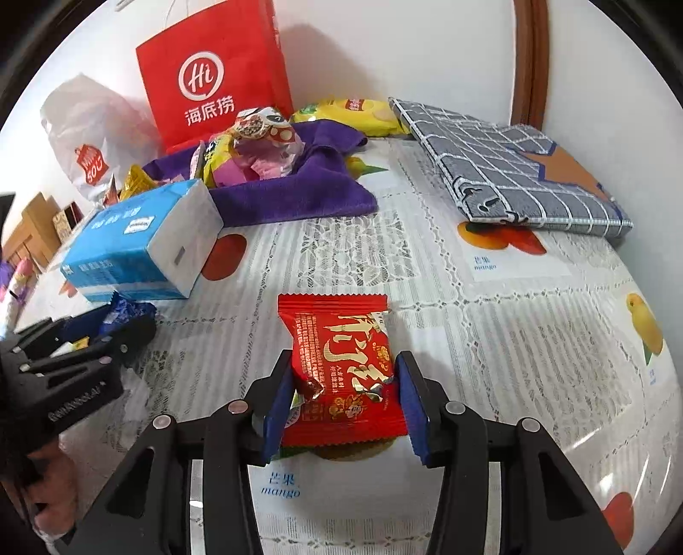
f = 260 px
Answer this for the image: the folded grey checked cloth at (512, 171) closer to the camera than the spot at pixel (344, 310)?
no

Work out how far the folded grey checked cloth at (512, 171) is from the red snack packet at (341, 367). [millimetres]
270 mm

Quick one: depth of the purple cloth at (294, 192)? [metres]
0.196 m

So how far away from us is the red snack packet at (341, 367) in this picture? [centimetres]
10.0 cm

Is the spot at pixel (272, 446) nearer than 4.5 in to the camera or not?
yes

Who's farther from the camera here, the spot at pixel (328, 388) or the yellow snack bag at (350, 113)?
the yellow snack bag at (350, 113)

